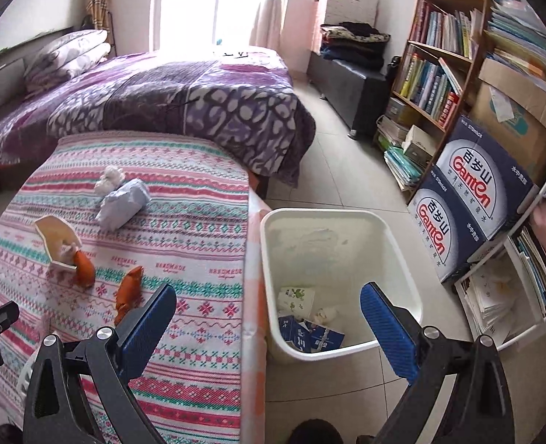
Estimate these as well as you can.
1. Find the distance between the white bin seen at (x=340, y=218) and the camera. Answer in centimeters. Not visible? Then just say "skip".
Around 36.9 cm.
2. I'd like to know which is nearer the camera: the purple quilt seen at (x=181, y=96) or the surface at (x=94, y=224). Not visible? Then just say "skip".
The surface at (x=94, y=224).
